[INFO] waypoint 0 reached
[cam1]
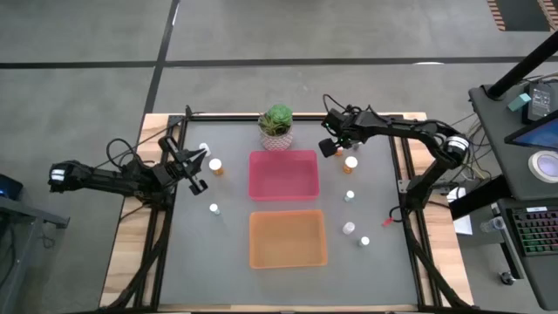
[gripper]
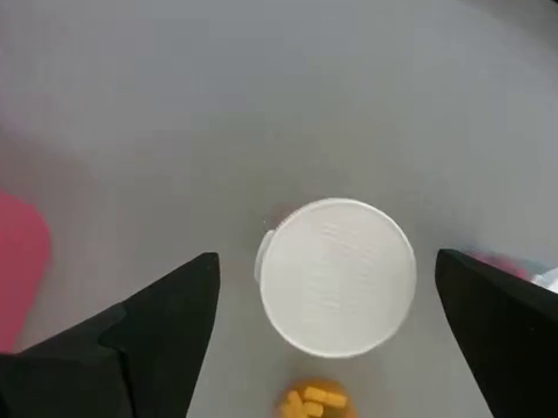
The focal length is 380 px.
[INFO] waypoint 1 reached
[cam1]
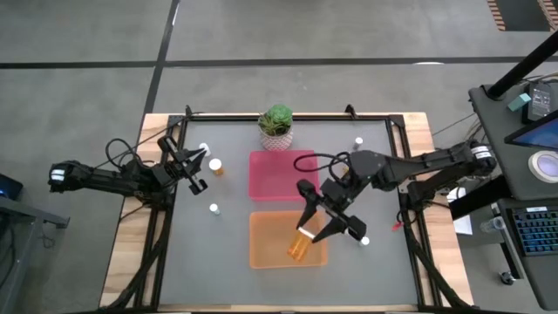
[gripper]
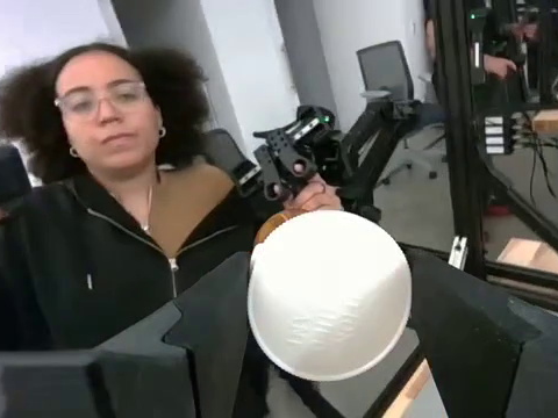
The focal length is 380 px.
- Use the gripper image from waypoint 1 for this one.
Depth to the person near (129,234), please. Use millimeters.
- 531 millimeters
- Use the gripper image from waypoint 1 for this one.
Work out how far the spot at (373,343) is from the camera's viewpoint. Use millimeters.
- 101 millimeters
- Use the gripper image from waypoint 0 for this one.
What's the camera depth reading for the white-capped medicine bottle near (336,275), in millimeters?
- 108 millimeters
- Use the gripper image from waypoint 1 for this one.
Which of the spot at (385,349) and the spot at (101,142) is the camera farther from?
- the spot at (101,142)
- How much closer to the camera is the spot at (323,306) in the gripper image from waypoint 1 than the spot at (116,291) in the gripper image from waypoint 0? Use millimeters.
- 73 millimeters
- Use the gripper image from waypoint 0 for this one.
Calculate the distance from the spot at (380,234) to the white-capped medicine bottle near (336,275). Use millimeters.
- 17 millimeters
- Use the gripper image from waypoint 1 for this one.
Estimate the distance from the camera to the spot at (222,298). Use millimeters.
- 77 millimeters
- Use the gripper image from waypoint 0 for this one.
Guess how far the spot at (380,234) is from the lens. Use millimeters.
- 107 millimeters
